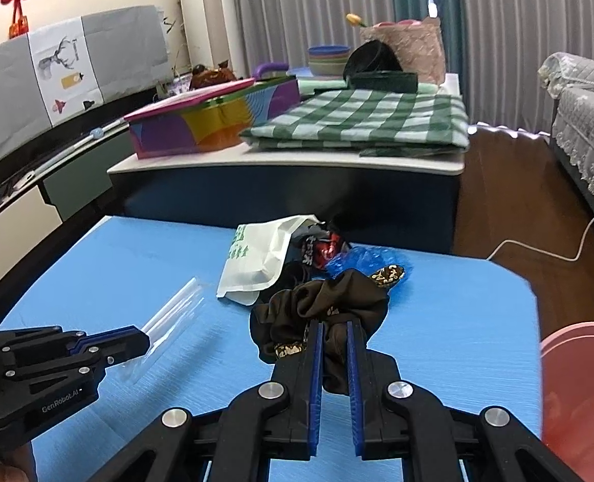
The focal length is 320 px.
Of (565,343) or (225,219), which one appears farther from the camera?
(225,219)

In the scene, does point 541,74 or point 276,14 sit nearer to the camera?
point 541,74

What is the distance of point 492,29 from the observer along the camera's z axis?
1.322 metres

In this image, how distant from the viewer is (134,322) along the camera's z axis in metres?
0.311

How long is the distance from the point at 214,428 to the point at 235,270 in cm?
23.7

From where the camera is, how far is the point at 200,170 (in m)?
0.402

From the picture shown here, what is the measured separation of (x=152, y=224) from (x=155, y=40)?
1596 mm

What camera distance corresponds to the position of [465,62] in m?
1.524

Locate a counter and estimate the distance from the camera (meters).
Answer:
(283,164), 0.340 meters

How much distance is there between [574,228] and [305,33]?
201.6 cm

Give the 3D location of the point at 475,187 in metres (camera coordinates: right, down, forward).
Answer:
(0.675, -0.214, 1.052)

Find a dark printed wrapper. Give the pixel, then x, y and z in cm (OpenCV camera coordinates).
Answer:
(319,247), at (2.3, 0.6, 32.2)

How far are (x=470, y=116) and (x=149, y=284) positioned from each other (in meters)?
2.059

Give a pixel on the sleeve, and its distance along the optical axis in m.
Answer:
[174, 312], 0.226 m

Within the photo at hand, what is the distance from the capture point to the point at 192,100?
1.241 feet

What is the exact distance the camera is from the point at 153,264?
399 mm

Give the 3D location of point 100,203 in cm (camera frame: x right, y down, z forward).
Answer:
(-102.9, -20.4, 139.6)

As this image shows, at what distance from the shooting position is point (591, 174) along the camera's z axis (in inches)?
27.49

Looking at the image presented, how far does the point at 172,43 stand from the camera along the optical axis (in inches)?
66.10
